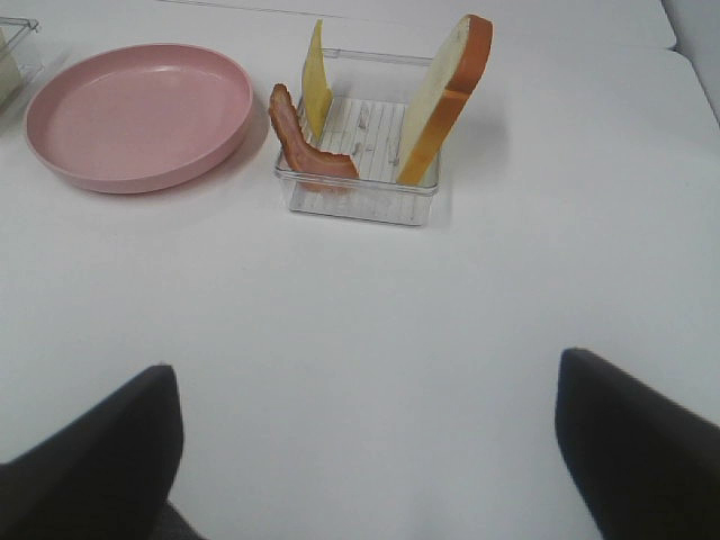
lateral delta fingertips to the brown bacon strip
Use centimeters.
Answer: Left: 3.9 cm.
Give the along-axis distance from the fingertip plane to the brown bacon strip. Use centimeters.
Answer: 36.1 cm.
